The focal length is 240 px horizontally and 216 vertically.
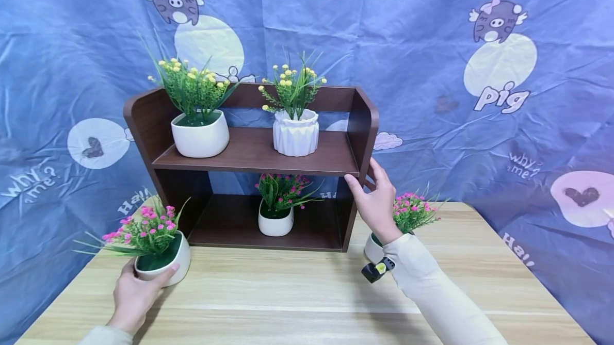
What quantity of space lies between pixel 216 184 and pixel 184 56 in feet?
1.256

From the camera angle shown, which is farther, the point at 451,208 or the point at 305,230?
the point at 451,208

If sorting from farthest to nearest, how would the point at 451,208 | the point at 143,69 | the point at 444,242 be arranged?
the point at 451,208
the point at 444,242
the point at 143,69

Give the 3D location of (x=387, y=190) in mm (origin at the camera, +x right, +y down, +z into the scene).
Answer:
(135, 34, 403)

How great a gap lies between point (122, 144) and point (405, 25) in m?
0.705

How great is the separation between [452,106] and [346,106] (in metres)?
0.260

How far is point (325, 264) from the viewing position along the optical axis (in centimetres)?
55.2

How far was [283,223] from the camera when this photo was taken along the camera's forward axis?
22.87 inches

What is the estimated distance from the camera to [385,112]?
0.601 meters

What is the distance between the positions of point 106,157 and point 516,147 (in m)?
0.987

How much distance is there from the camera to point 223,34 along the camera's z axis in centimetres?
47.3

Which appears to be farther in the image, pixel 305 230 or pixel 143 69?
pixel 305 230

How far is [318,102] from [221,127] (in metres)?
0.236

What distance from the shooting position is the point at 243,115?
585 mm

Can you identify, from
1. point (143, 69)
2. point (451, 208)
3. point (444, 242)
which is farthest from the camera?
point (451, 208)

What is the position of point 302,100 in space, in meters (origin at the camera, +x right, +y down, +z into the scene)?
(-0.008, -0.149, 0.445)

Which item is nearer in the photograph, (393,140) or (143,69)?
(143,69)

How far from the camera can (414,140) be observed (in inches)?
25.21

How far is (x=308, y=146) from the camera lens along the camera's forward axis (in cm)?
47.1

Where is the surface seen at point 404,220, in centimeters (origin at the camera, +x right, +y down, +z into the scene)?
(20.1, 11.1, 50.0)

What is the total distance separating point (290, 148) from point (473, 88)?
1.473ft

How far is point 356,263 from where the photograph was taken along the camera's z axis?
558 mm

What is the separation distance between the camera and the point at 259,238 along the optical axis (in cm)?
60.2
